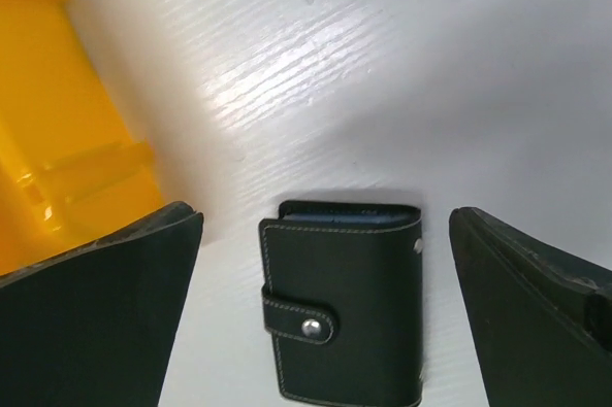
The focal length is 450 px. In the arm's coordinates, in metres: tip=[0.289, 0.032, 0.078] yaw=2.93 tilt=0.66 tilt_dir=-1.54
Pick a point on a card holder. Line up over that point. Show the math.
Card holder: pixel (342, 247)
Spot straight below the gripper: (352, 161)
Error right in the picture ≈ 0.000 m
Error up in the picture ≈ -0.036 m
Picture right, in the arm's axes = (cos(yaw), sin(yaw)) = (cos(2.93), sin(2.93)) = (-0.978, 0.210)
Picture up, in the arm's axes = (-sin(yaw), cos(yaw)) = (-0.210, -0.978)
Move = error right * picture right + error up * picture up = 0.000 * (-0.978, 0.210) + (-0.036) * (-0.210, -0.978) = (0.008, 0.035) m
Target = tip + move = (0.289, 0.032) + (0.008, 0.035) = (0.297, 0.067) m
Length of the move = sqrt(0.008^2 + 0.035^2) = 0.036 m
Lined up before moving (within 0.02 m)? 0.036 >= 0.02, so no
